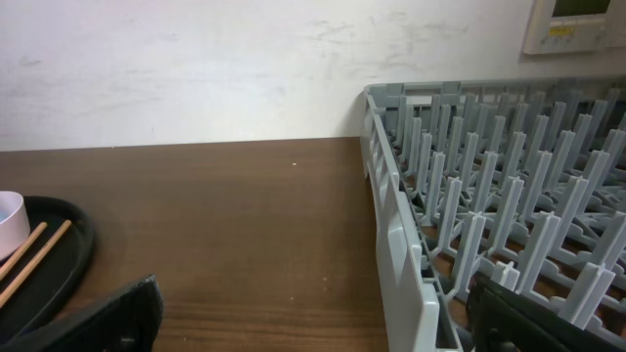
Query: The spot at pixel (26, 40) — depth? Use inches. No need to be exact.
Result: 22 inches.
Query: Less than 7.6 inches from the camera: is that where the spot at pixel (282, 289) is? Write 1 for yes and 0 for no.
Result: 0
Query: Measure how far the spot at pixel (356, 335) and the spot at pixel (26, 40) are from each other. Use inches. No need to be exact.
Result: 28 inches.
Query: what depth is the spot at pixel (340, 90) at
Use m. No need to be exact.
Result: 0.57 meters.
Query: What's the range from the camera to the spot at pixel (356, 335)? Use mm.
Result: 258 millimeters.
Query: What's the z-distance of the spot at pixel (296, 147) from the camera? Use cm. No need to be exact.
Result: 59 centimeters.
